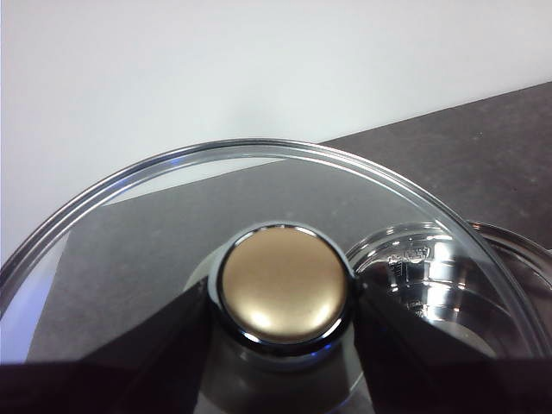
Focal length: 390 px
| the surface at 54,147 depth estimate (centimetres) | 76 |
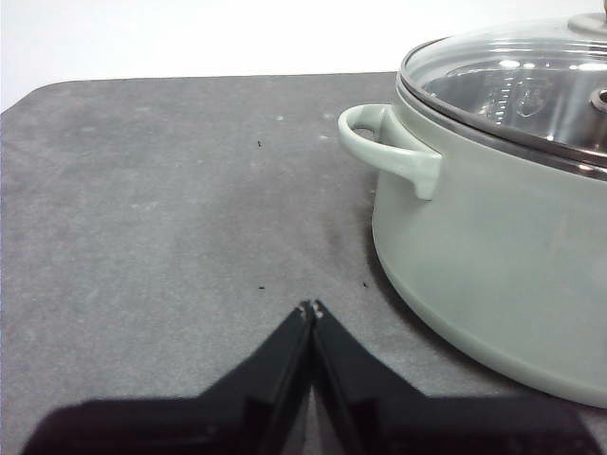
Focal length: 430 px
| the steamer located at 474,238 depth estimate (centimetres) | 20 |
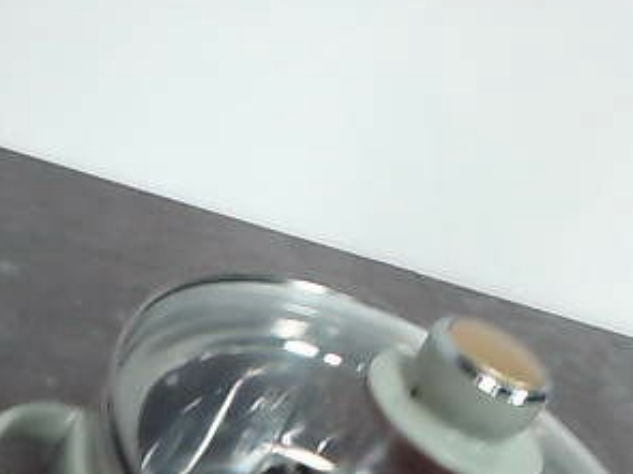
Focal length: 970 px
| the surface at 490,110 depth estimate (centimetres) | 93 |
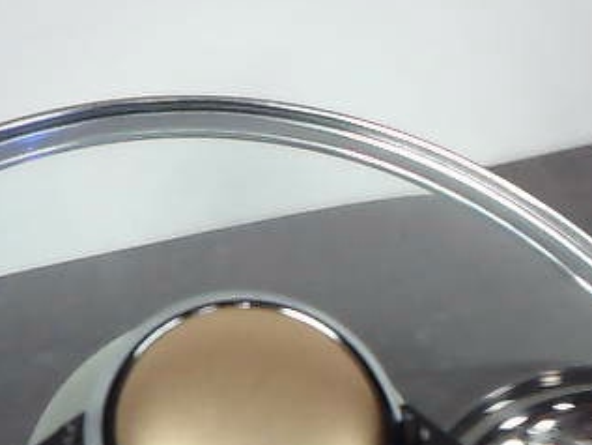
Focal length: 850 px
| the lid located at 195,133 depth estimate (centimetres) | 21 |
